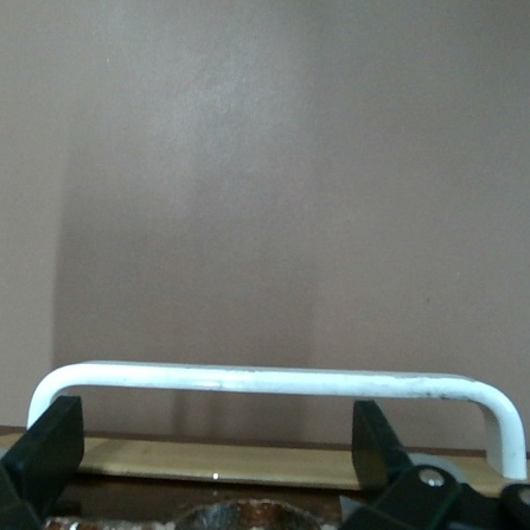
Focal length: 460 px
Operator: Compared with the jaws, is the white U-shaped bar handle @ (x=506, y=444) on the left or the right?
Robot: Right, as far as I can tell.
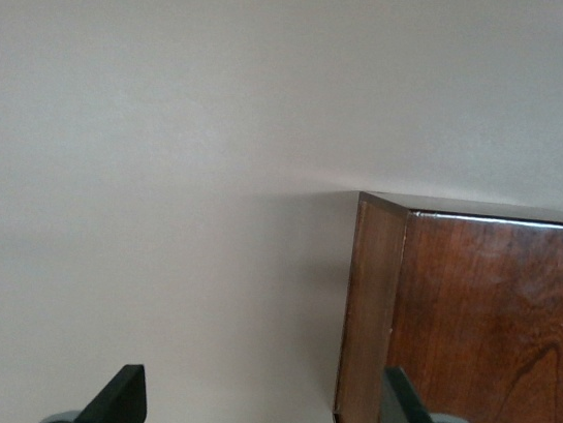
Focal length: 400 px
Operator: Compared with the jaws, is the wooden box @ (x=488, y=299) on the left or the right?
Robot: Right, as far as I can tell.
